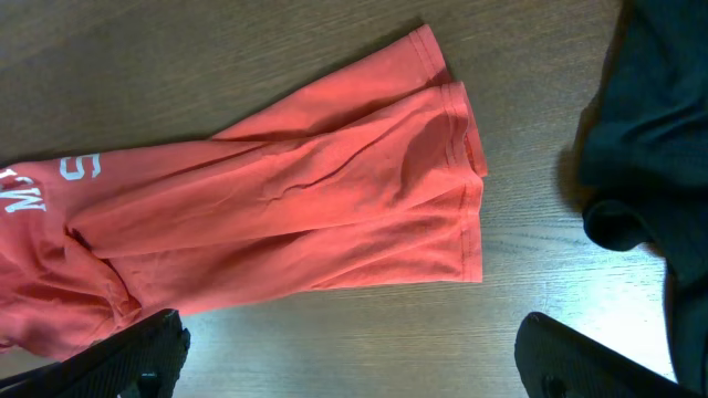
Question: Tell me how the hand must move, in its own frame, to be at the black garment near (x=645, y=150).
[A] 19.3 centimeters to the left / 0.2 centimeters up / 15.5 centimeters forward
[B] 19.3 centimeters to the right / 0.2 centimeters up / 15.5 centimeters forward
Answer: B

Question: how far from the lettered red cloth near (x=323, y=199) are the gripper tips right now
[A] 10.2 centimeters
[B] 19.7 centimeters
Answer: B

